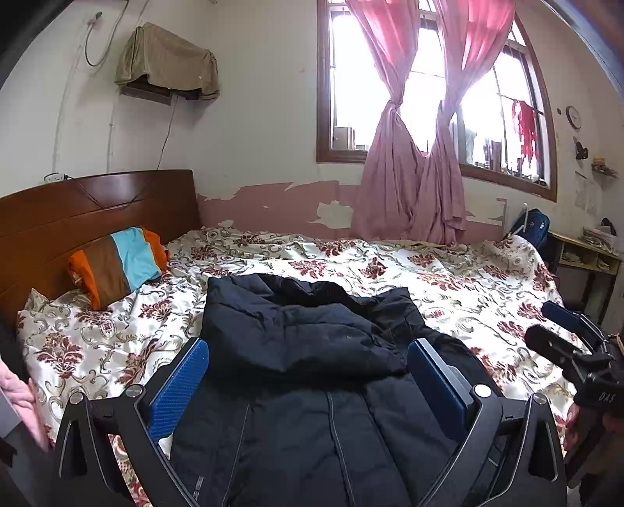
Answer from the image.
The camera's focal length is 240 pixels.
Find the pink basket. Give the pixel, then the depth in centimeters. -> not in this picture
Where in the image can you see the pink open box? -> not in frame
Locate a dark jacket with one point. -> x=312, y=335
Of pixel x=194, y=288 and pixel x=350, y=163, which sits deeper in the scene? -> pixel x=350, y=163
